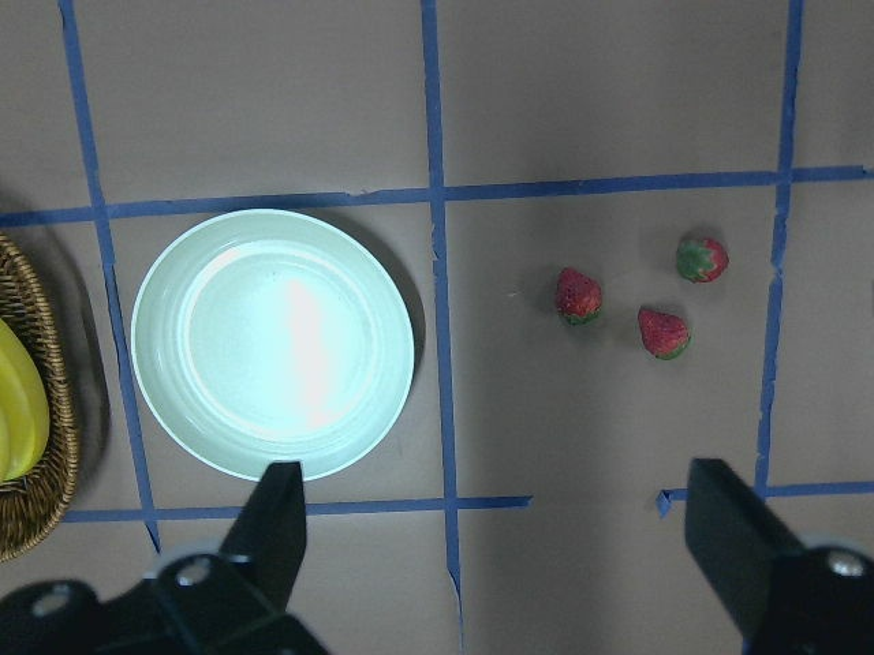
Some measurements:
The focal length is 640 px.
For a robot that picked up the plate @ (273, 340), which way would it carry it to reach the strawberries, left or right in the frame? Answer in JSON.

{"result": "right"}

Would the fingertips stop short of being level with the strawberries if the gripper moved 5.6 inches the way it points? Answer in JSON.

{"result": true}

